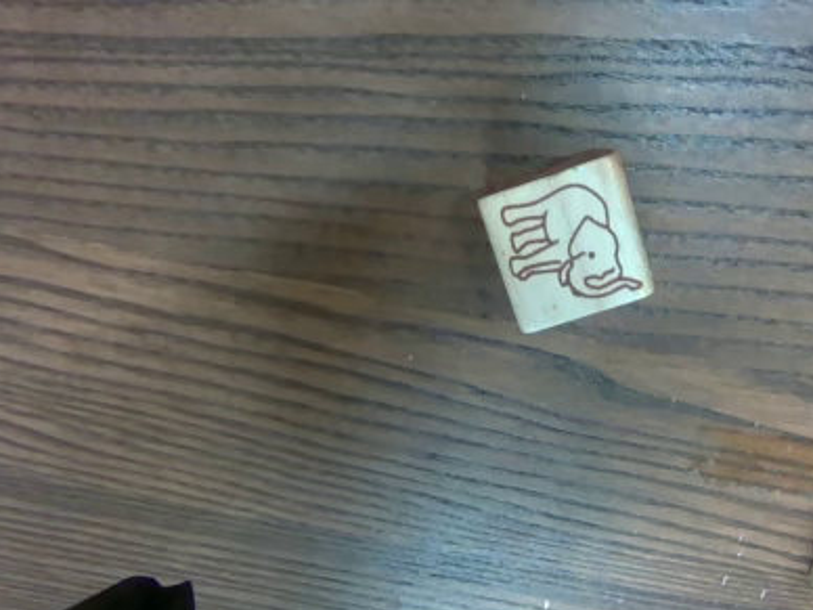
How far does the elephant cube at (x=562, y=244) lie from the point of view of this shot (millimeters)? 139 mm
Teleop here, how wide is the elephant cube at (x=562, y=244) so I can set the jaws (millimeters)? 29 mm
